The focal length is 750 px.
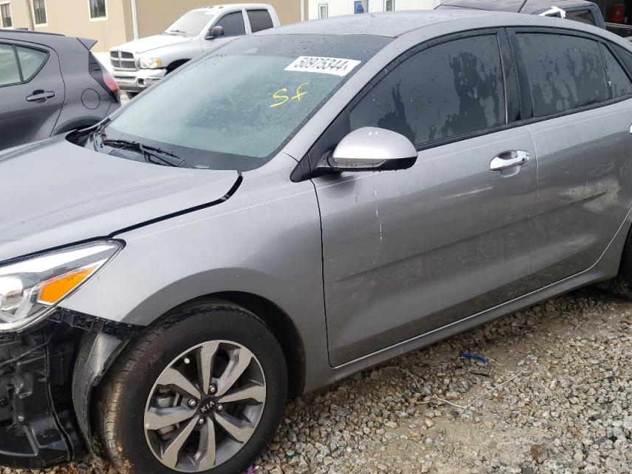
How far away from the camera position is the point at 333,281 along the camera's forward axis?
285 centimetres

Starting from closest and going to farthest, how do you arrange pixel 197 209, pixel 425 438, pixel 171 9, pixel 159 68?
pixel 197 209, pixel 425 438, pixel 159 68, pixel 171 9

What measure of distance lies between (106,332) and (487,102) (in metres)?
2.02

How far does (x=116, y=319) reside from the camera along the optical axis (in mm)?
2340

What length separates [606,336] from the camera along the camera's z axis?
402 centimetres

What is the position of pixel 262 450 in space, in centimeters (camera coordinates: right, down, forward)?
(-20, 82, 285)

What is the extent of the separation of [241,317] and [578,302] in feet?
8.67

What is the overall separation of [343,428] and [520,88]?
179 centimetres

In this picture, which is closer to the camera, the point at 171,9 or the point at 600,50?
the point at 600,50

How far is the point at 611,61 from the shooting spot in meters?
4.07

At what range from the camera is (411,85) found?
320cm

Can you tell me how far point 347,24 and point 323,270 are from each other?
1433mm

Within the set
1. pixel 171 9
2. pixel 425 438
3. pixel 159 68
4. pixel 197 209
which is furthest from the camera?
pixel 171 9

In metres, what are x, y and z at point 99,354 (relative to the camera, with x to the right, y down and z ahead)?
(-0.69, 0.37, 2.38)

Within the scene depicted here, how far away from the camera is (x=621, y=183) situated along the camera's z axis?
12.8 feet

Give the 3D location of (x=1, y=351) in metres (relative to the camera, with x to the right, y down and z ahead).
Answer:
(-0.99, 0.36, 2.33)

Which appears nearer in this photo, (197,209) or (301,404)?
(197,209)

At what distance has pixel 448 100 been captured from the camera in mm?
3310

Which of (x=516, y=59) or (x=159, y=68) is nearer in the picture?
(x=516, y=59)

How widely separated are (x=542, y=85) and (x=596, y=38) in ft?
2.10

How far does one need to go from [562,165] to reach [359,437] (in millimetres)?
1613

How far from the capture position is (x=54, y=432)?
244 cm

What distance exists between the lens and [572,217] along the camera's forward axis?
3701 millimetres
